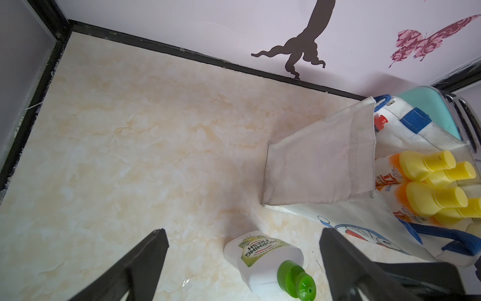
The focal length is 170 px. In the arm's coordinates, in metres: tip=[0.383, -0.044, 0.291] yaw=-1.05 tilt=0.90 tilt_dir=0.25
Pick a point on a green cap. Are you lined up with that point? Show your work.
Green cap: pixel (296, 282)
Spot straight below the gripper: (199, 223)
Offset right in the picture ≈ 0.088 m
Offset up in the picture ≈ -0.049 m
Picture right, in the arm's axes = (cos(yaw), sin(yaw)) = (cos(-1.05), sin(-1.05)) = (0.498, -0.867)
Picture up, in the arm's axes = (-sin(yaw), cos(yaw)) = (0.867, 0.498)
Move = offset right × picture right + offset up × picture up = 0.088 × (0.498, -0.867) + (-0.049) × (0.867, 0.498) = (0.001, -0.101) m
Target = tip + move = (0.383, -0.044) + (0.001, -0.101) = (0.384, -0.145) m
Distance to move = √(0.001² + (-0.101)²) = 0.101 m
Lined up (within 0.02 m)? 0.101 ≥ 0.02, so no
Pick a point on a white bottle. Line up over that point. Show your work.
White bottle: pixel (268, 261)
Spot straight below the gripper: (199, 223)
Offset right in the picture ≈ 0.078 m
Offset up in the picture ≈ -0.039 m
Picture right, in the arm's axes = (cos(yaw), sin(yaw)) = (cos(-1.05), sin(-1.05)) = (0.498, -0.867)
Picture up, in the arm's axes = (-sin(yaw), cos(yaw)) = (0.867, 0.498)
Move = offset right × picture right + offset up × picture up = 0.078 × (0.498, -0.867) + (-0.039) × (0.867, 0.498) = (0.005, -0.087) m
Target = tip + move = (0.383, -0.044) + (0.005, -0.087) = (0.388, -0.131) m
Distance to move = √(0.005² + (-0.087)²) = 0.087 m
Lined up to begin with (within 0.02 m)? 0.087 ≥ 0.02, so no
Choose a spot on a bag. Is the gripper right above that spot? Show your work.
Bag: pixel (319, 184)
Spot straight below the gripper: (199, 223)
Offset right in the picture ≈ 0.160 m
Offset up in the picture ≈ 0.054 m
Picture right, in the arm's axes = (cos(yaw), sin(yaw)) = (cos(-1.05), sin(-1.05)) = (0.498, -0.867)
Picture up, in the arm's axes = (-sin(yaw), cos(yaw)) = (0.867, 0.498)
Move = offset right × picture right + offset up × picture up = 0.160 × (0.498, -0.867) + 0.054 × (0.867, 0.498) = (0.126, -0.112) m
Target = tip + move = (0.383, -0.044) + (0.126, -0.112) = (0.509, -0.156) m
Distance to move = √(0.126² + (-0.112)²) = 0.169 m
Lined up (within 0.02 m)? 0.169 ≥ 0.02, so no
